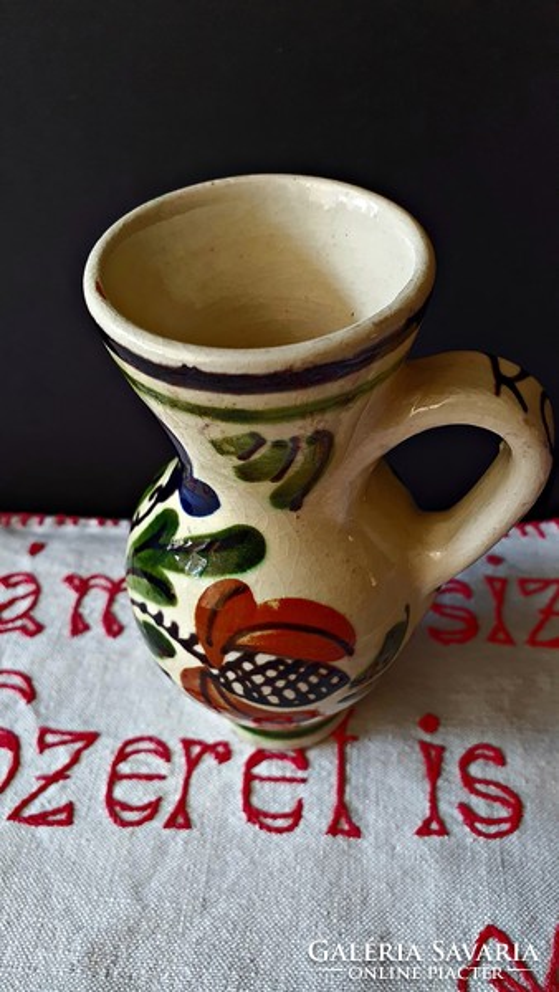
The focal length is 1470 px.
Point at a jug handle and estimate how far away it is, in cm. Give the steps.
Pixel: (503, 478)
Edge pixels: (460, 571), (480, 352)
Apparent size = sqrt((480 - 460)**2 + (571 - 352)**2) = 220 px
True size ~ 5.2 cm
Depth = focal length * true size / apparent size = 1470 * 5.2 / 220 = 34.7 cm
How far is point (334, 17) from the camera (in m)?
0.390
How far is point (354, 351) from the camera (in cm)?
31.5
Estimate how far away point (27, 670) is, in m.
0.436
